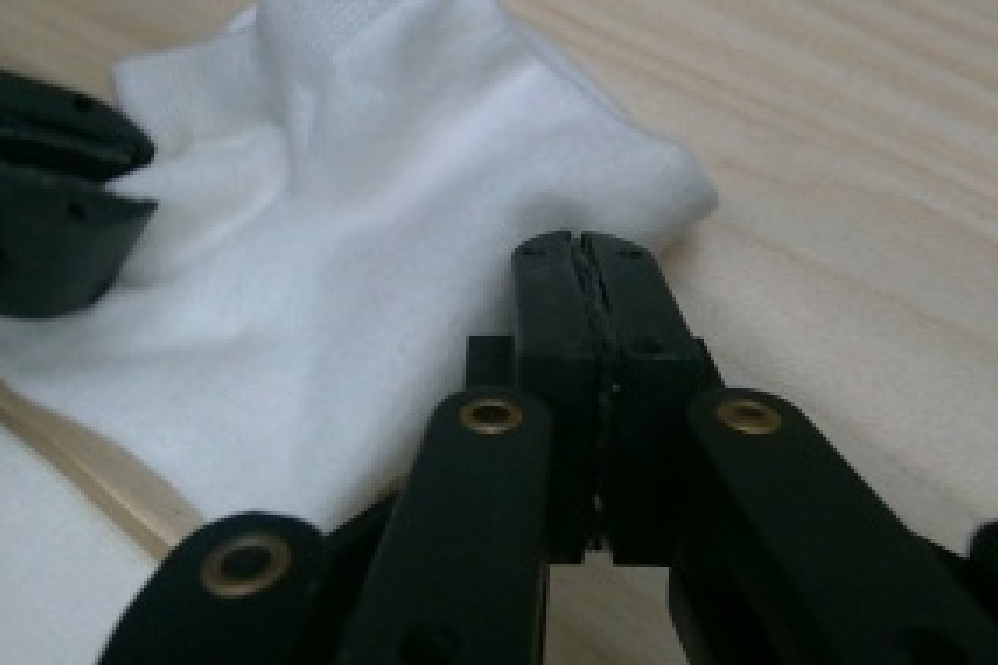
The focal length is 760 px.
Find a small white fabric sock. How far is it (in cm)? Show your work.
Pixel: (383, 134)
Endpoints: (81, 422), (534, 36)
Span in the image = √((534 − 81)² + (422 − 36)²) = 595 px
Real span ≈ 8.0 cm
Depth = focal length × real span ÷ span in the image = 760 × 8.0 ÷ 595 = 10.2 cm
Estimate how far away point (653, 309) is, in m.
0.08
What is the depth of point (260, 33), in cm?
10.4
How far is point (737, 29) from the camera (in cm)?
13.8
